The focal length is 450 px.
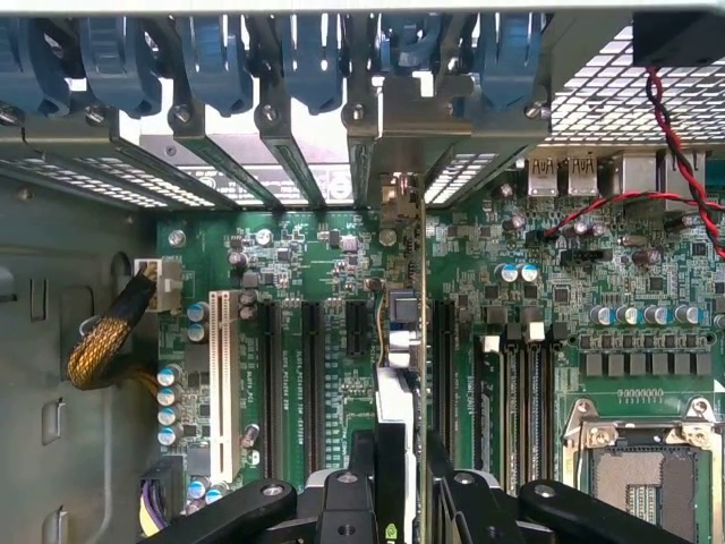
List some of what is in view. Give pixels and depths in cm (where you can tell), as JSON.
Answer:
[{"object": "motherboard", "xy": [295, 244], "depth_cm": 21.3}, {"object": "blue clips", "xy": [215, 58], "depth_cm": 8.8}, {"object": "gpu", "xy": [400, 330]}, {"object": "CPU socket", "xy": [640, 476], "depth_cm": 21.0}]

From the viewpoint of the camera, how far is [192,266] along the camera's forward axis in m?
0.21

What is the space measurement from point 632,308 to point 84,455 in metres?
0.24

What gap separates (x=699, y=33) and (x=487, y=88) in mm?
36

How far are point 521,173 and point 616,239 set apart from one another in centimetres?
5.8

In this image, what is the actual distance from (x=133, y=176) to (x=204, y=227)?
71 mm

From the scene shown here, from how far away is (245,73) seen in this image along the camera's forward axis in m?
0.09

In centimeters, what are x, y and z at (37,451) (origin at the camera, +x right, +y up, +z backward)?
(-10.6, -5.7, -14.5)

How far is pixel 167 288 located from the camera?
19.4cm

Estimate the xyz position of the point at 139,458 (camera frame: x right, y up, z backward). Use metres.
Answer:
(-0.103, -0.084, -0.205)

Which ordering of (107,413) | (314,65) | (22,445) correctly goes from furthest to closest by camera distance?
(107,413) → (22,445) → (314,65)

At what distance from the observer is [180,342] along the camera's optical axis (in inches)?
8.30

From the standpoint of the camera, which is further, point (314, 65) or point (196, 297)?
point (196, 297)

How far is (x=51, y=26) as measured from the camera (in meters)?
0.09

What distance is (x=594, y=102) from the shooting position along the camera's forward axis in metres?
0.14

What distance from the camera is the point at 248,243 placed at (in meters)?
0.21

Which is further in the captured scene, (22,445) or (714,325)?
(714,325)

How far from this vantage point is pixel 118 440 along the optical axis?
0.622 feet
